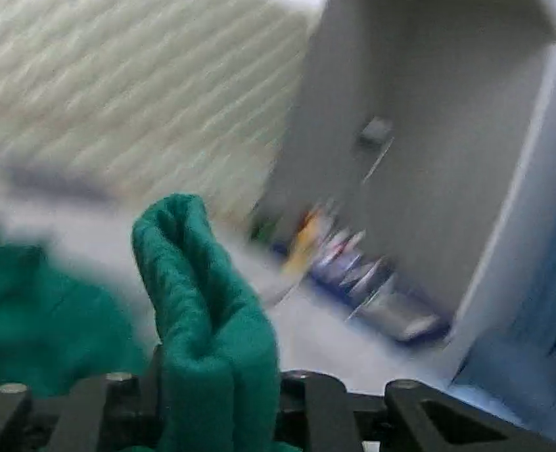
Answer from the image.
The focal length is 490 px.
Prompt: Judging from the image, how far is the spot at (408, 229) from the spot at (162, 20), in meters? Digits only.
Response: 0.850

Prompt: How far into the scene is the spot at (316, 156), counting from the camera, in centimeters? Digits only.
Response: 129.9

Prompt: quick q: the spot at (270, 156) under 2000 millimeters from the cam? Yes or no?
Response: Yes.

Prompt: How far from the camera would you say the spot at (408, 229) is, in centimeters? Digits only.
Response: 132.4

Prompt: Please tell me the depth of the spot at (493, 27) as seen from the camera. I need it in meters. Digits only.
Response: 1.140

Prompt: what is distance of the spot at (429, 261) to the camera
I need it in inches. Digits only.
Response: 50.3

